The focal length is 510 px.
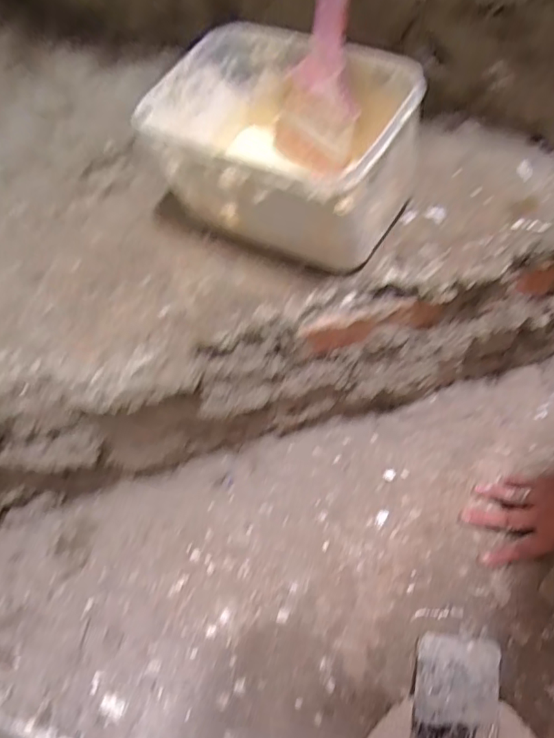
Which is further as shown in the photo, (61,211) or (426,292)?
(61,211)

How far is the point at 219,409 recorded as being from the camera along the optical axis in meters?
0.479

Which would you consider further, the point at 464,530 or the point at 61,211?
the point at 61,211

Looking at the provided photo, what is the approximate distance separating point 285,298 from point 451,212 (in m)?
0.161

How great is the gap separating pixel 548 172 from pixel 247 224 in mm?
264

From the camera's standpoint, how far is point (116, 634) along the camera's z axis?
0.494 meters

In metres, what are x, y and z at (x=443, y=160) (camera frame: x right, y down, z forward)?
(0.156, -0.179, 0.487)

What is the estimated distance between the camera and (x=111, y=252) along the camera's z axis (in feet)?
1.643

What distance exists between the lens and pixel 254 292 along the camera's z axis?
443 millimetres

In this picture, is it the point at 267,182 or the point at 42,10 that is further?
the point at 42,10

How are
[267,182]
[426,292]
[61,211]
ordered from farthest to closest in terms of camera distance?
1. [61,211]
2. [426,292]
3. [267,182]

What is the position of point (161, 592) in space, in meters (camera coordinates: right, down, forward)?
(-0.114, 0.232, 0.510)

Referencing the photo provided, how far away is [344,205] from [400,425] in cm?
26.5

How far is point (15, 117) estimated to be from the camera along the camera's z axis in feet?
2.044

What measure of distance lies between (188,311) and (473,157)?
28.5cm

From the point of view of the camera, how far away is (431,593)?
0.462 meters

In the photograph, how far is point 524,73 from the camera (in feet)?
1.453

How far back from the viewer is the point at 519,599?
439 mm

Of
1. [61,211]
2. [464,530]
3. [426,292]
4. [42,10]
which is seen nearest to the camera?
[426,292]

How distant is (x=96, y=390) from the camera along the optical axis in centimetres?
43.1

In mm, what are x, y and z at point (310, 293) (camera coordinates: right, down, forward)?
(32, -54, 433)

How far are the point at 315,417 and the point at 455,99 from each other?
1.022 feet

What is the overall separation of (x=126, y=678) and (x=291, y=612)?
16.5 centimetres
